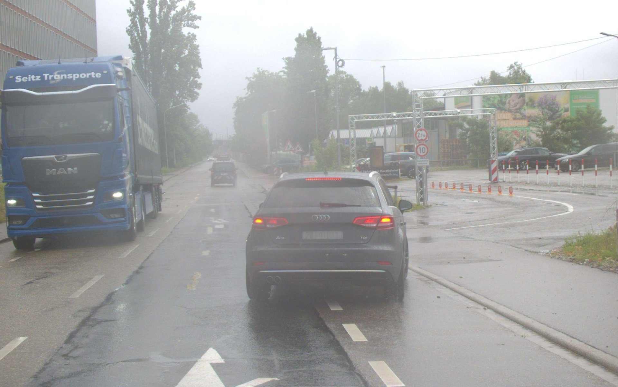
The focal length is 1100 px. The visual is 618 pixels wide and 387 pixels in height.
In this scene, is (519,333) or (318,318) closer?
(519,333)

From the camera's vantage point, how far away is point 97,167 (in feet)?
73.4

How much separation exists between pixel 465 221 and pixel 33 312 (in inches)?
658

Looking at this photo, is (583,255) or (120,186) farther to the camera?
(120,186)

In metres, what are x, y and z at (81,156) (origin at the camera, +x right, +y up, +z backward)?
(-4.57, 0.66, -22.35)

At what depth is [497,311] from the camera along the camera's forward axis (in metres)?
11.3

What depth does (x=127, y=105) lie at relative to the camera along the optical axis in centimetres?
2263

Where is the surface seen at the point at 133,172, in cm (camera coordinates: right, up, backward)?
(-357, 35, -2271)

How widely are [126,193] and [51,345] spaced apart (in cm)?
1327

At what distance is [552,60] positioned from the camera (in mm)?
14467

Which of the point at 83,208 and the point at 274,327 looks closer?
the point at 274,327

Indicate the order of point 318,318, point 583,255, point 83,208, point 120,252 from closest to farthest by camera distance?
point 318,318 < point 583,255 < point 120,252 < point 83,208

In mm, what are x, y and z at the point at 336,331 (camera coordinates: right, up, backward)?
(300, -1423, -11151)

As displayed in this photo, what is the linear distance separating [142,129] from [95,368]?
56.6 feet

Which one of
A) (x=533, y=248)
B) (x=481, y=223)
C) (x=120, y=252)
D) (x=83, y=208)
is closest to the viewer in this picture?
(x=533, y=248)

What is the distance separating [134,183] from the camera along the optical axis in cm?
2263

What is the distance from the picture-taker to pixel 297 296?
447 inches

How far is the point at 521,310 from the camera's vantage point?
36.6 feet

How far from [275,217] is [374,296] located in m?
1.30

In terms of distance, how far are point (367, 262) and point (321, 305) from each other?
64cm

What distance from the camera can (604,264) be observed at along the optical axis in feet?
47.4

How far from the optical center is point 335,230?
1145 cm

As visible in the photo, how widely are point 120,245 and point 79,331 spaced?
12.1 m
